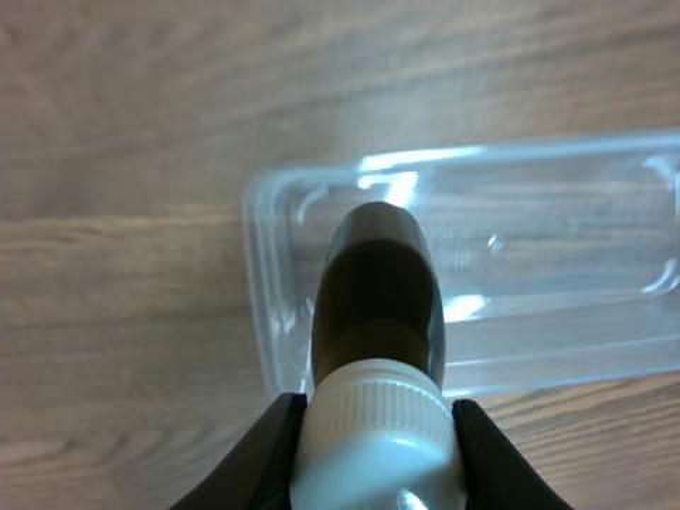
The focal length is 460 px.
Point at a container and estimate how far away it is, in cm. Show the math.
Location: (626, 247)
Edges: (531, 142), (559, 384)
Apparent span = sqrt((559 - 531)**2 + (384 - 142)**2) = 244 px
Physical span ~ 19.1 cm
Distance from the camera = focal length * physical span / apparent span = 460 * 19.1 / 244 = 36.0 cm
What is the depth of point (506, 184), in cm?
33.6
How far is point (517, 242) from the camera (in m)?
0.344
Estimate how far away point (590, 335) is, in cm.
36.2
